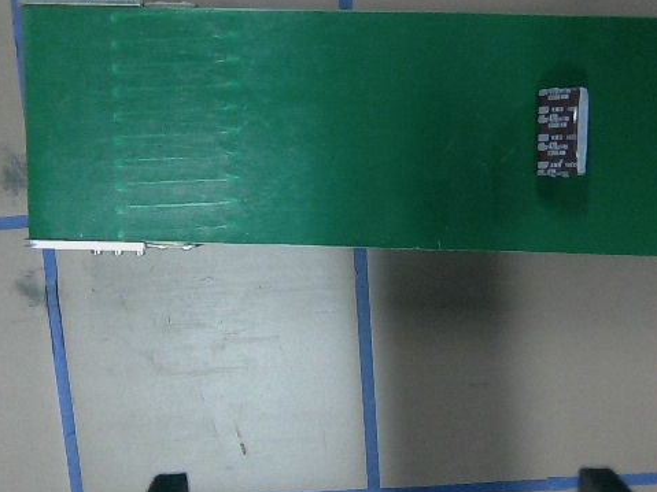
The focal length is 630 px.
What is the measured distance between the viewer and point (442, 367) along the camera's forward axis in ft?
1.622

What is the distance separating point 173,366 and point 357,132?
0.238 m

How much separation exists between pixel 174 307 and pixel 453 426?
0.782 feet

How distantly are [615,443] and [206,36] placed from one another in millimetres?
429

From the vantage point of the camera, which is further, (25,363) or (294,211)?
(25,363)

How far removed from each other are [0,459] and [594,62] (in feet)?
1.752

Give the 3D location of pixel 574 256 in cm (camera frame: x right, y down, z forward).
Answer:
(18.7, 0.8, 48.2)

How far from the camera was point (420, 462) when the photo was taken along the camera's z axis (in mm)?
503

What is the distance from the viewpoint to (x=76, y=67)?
407 mm

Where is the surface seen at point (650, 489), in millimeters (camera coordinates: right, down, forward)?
(256, 194, 500)

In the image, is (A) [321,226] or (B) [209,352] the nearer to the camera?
(A) [321,226]

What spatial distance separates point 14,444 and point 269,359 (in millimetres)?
220

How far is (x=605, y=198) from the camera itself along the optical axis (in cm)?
40.8

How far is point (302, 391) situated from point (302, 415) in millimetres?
20

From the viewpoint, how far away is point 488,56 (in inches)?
15.87

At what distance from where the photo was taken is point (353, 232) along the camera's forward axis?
16.22 inches

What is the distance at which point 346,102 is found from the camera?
40.7 centimetres

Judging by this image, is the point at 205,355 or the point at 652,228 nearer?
the point at 652,228

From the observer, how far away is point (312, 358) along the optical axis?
496 millimetres

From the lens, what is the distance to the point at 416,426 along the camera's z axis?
500 millimetres

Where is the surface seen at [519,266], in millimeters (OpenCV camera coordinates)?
(146, 16, 484)
